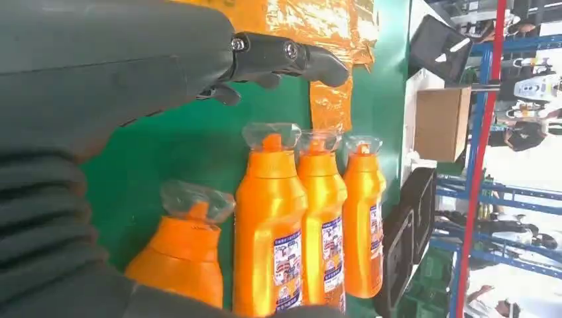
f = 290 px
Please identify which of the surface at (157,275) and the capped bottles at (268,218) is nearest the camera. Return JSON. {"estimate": "surface at (157,275)"}
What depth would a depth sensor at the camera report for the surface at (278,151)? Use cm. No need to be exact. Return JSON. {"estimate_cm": 31}
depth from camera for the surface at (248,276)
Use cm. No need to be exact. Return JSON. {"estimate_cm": 31}
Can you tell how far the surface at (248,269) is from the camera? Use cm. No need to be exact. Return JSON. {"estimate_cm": 31}
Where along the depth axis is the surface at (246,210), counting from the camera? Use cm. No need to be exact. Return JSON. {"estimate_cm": 30}
